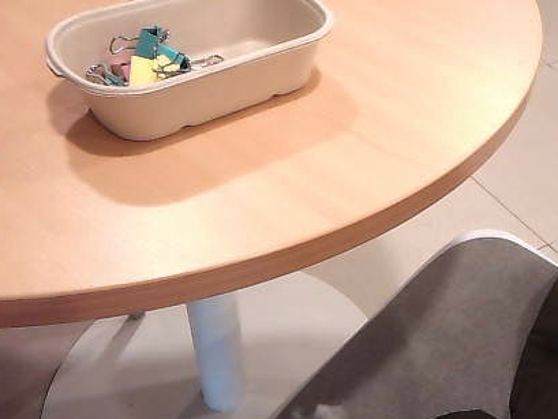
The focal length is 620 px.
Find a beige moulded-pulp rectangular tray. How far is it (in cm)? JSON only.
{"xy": [259, 22], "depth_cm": 50.2}
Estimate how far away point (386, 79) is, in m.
0.488
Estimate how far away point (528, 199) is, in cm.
161.7
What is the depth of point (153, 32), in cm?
43.2
